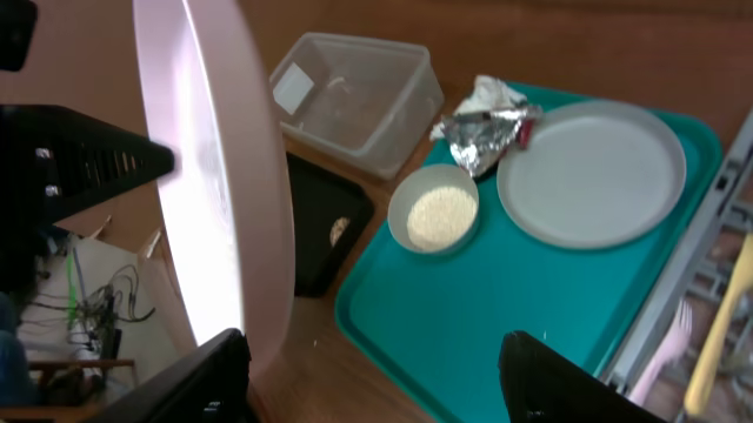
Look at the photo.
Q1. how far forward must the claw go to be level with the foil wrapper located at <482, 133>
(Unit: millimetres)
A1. 415

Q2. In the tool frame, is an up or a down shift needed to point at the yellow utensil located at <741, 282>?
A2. down

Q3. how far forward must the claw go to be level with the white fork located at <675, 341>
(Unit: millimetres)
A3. 169

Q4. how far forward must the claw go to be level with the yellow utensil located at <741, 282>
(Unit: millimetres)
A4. 184

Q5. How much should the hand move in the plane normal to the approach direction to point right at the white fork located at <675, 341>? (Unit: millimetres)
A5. right: 249; down: 158

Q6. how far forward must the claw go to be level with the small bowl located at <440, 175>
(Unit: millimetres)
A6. 407

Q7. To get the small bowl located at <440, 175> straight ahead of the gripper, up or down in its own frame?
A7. down

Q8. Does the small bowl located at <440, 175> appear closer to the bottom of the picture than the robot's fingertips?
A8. no

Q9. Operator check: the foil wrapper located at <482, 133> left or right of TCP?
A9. right

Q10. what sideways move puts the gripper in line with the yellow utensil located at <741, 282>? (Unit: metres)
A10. right: 0.296

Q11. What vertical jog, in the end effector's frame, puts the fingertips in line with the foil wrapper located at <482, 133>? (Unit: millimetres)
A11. down: 43

